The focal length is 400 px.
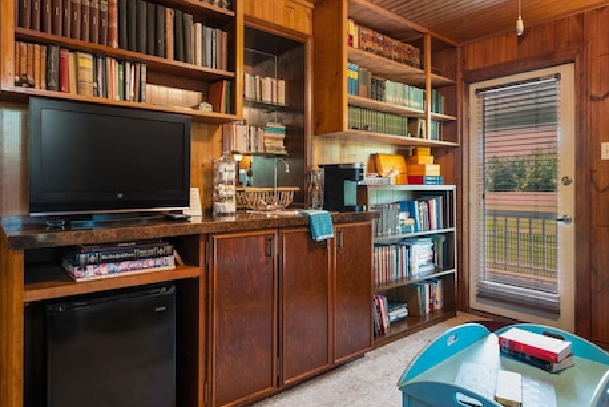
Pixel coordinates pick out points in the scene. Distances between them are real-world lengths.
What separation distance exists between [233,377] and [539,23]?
350 cm

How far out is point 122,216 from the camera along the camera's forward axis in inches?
77.1

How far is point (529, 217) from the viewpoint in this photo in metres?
3.42

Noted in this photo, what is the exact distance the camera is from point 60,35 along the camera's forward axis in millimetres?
1787

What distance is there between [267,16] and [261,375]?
2254mm

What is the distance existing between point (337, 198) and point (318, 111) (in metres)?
0.72

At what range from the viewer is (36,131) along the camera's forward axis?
5.56ft

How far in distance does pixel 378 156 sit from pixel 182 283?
6.81 feet

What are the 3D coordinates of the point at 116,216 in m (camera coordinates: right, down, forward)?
(-0.90, 0.06, 1.93)

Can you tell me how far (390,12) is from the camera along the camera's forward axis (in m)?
3.15

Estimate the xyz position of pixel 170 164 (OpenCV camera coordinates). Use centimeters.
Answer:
(-69, -20, 209)

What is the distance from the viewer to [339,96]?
9.33 feet

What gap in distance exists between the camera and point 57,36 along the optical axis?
1765 millimetres

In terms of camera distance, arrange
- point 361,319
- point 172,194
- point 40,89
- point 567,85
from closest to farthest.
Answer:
point 40,89 < point 172,194 < point 361,319 < point 567,85

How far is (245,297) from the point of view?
79.9 inches

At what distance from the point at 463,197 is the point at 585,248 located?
3.44 ft

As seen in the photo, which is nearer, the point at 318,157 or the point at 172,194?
the point at 172,194

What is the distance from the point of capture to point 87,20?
1858mm

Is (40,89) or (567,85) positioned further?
(567,85)

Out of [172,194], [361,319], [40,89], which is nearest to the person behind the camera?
[40,89]

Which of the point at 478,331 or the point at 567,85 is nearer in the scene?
the point at 478,331

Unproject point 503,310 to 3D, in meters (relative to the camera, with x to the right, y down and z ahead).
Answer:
(1.76, 0.95, 3.57)

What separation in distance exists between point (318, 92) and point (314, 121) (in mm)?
213
